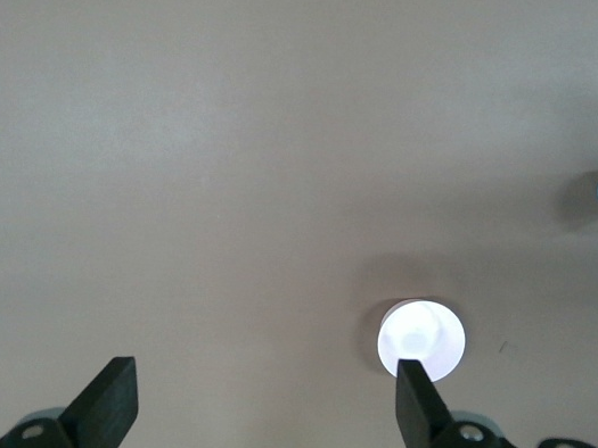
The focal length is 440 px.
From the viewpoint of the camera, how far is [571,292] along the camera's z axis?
636 millimetres

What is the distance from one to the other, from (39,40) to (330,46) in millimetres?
389

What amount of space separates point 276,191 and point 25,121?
0.357 metres

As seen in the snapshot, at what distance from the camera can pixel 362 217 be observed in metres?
0.617

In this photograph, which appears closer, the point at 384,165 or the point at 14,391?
the point at 384,165

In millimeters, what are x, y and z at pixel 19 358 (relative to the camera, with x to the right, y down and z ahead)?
(-416, 201, 649)

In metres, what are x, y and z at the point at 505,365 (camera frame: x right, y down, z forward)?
(0.304, 0.209, 0.653)

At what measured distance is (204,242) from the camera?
622 millimetres

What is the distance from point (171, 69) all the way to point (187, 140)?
0.312ft

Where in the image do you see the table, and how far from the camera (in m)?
[268, 396], 0.659 m

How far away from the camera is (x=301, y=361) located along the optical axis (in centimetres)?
65.0

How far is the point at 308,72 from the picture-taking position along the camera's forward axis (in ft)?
1.919

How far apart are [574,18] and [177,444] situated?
0.823 metres

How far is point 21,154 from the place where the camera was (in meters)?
0.601

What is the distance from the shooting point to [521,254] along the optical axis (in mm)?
626

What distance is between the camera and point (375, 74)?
586 millimetres

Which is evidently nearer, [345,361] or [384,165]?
[384,165]
